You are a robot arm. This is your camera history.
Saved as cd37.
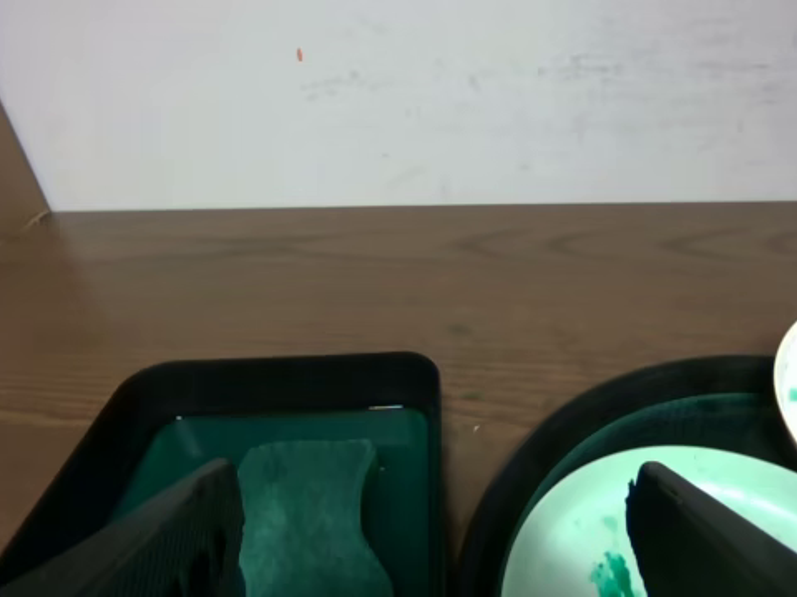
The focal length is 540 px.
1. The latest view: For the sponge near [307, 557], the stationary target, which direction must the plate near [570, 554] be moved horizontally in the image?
Left
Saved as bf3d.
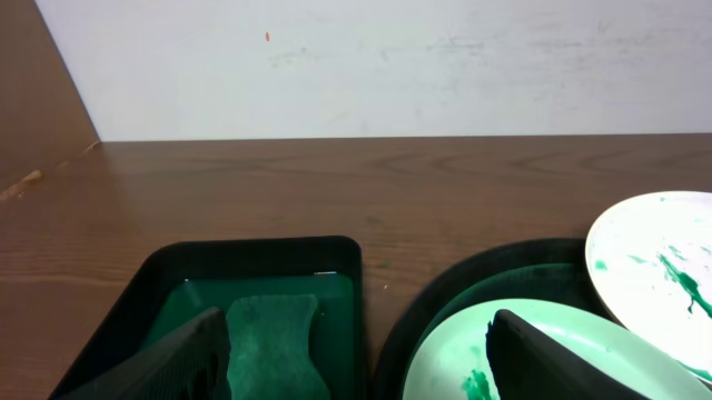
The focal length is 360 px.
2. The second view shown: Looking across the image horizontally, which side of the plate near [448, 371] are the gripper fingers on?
Left
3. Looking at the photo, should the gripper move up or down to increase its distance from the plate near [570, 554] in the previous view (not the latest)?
Up
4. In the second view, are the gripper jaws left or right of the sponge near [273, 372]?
Right
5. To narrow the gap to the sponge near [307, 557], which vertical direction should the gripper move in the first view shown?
Down
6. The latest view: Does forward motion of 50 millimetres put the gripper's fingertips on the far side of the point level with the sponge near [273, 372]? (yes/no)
No
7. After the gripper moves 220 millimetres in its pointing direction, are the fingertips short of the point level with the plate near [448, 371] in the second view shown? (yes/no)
No
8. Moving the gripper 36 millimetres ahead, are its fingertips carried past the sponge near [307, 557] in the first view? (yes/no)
No
